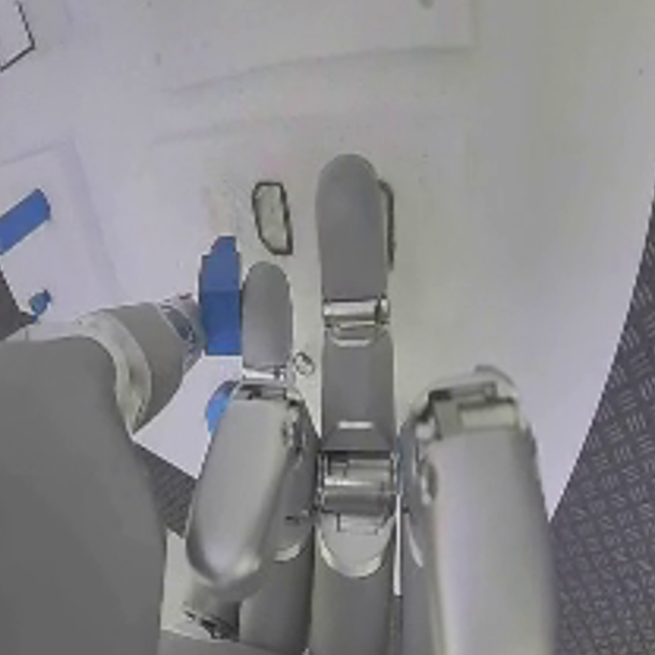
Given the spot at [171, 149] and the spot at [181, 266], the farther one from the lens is the spot at [181, 266].
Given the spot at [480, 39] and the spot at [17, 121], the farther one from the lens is the spot at [17, 121].
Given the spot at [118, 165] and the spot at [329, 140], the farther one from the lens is the spot at [118, 165].
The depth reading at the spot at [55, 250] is 0.216 metres.
